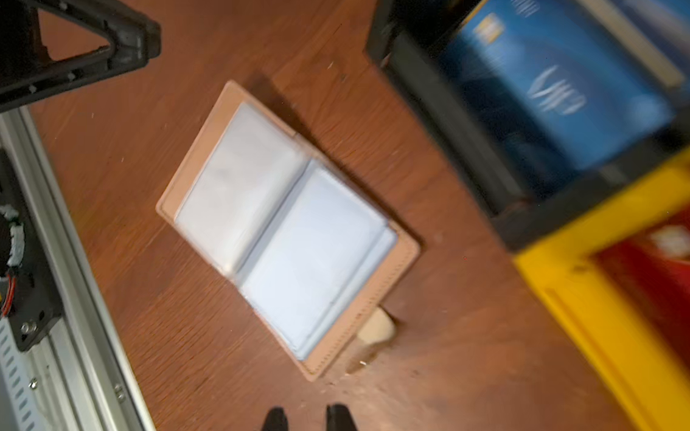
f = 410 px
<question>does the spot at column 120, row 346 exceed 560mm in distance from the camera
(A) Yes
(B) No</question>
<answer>B</answer>
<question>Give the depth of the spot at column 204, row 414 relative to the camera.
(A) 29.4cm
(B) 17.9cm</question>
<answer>A</answer>
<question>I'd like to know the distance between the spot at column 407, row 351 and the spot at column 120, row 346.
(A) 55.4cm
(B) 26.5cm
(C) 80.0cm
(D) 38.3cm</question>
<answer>B</answer>
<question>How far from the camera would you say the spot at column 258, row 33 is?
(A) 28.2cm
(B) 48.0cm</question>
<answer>A</answer>
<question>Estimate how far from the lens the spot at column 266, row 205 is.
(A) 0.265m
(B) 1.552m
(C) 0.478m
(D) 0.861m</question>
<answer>A</answer>
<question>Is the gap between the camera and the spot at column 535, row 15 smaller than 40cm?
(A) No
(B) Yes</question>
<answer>B</answer>
